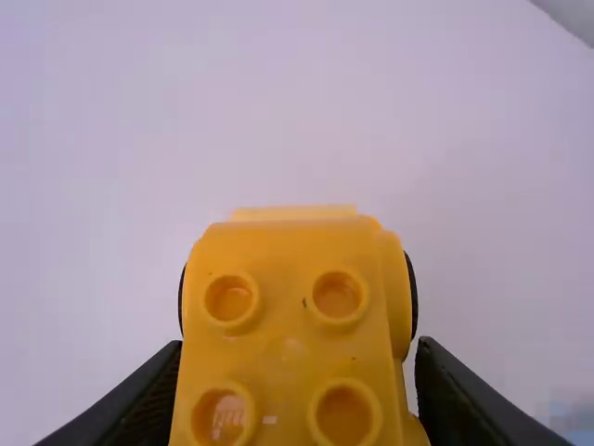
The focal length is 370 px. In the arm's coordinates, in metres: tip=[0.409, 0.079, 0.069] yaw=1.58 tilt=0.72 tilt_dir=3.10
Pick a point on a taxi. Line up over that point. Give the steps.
Taxi: at (283, 307)
Spot straight below the gripper: (300, 360)
Gap right in the picture: about -0.004 m
Gap up in the picture: about 0.013 m
Picture right, in the arm's axes = (cos(yaw), sin(yaw)) = (cos(1.58), sin(1.58)) = (-0.009, 1.000)
Picture up, in the arm's axes = (-sin(yaw), cos(yaw)) = (-1.000, -0.009)
Move = gap right * picture right + gap up * picture up = -0.004 * (-0.009, 1.000) + 0.013 * (-1.000, -0.009) = (-0.013, -0.004) m
Target = tip + move = (0.409, 0.079) + (-0.013, -0.004) = (0.396, 0.075) m
Distance to move = sqrt((-0.013)^2 + (-0.004)^2) = 0.014 m
Lined up already (within 0.02 m)? 0.014 < 0.02, so yes
